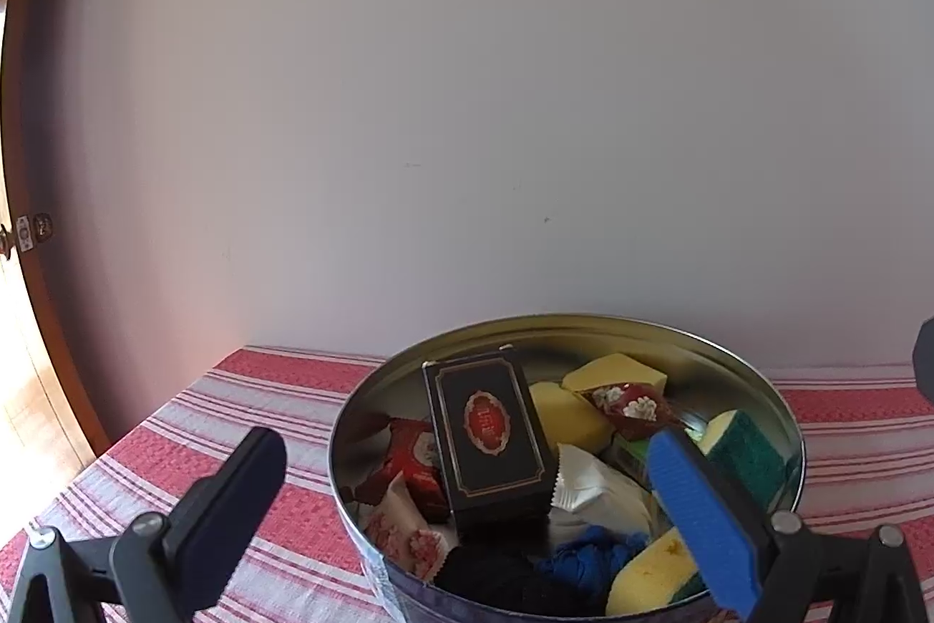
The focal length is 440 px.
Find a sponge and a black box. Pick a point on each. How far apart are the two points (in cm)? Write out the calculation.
Sponge: pixel (663, 576), depth ≈ 12.9 cm
Black box: pixel (499, 469), depth ≈ 20.3 cm
Difference across the image ≈ 6.1 cm
Depth difference = 20.3 − 12.9 = 7.4 cm
Total distance = √(difference across the image² + depth difference²) = √(6.1² + 7.4²) = 9.6 cm
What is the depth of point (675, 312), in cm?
41.3
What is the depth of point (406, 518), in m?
0.19
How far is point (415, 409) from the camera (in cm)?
30.9
